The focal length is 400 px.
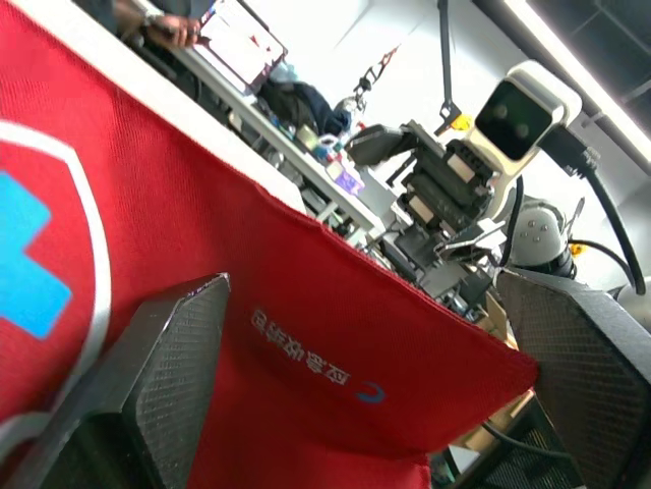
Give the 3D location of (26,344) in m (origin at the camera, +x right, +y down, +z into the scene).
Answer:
(-0.052, 0.017, 0.068)

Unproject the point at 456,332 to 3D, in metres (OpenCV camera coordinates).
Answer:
(0.029, 0.019, 0.091)

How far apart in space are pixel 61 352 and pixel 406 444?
0.274ft

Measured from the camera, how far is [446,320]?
91mm

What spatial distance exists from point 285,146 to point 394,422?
1044mm

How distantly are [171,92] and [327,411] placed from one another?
0.631 m

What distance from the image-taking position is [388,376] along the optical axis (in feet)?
0.322

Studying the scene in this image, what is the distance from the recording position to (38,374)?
0.068m

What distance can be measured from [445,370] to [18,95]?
4.38 inches

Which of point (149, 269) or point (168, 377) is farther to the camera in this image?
point (149, 269)

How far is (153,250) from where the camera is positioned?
0.093 m

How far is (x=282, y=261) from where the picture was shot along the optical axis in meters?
0.098

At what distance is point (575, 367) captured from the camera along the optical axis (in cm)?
7.1

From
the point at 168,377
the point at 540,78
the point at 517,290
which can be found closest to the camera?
the point at 168,377

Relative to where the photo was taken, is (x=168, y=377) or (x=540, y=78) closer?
(x=168, y=377)

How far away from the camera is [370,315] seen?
0.310 feet

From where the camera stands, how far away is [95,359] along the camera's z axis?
0.257ft

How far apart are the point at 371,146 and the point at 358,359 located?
0.527 ft

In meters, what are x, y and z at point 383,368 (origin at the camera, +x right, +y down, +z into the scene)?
(0.013, 0.029, 0.098)

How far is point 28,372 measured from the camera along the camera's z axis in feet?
0.220

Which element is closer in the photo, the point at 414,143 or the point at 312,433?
the point at 312,433

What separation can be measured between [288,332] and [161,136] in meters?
0.057

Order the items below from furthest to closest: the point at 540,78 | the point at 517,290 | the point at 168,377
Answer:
the point at 540,78
the point at 517,290
the point at 168,377
